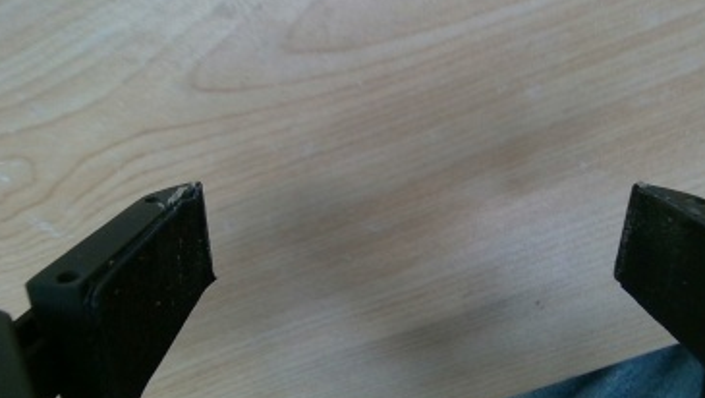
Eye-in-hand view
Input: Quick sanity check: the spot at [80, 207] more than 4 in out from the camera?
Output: yes
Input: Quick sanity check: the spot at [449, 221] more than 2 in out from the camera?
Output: yes
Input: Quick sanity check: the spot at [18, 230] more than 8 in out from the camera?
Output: no
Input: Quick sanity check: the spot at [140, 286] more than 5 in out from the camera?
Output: no
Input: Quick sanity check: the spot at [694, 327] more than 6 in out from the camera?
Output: no
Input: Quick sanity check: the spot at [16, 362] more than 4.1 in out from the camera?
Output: no
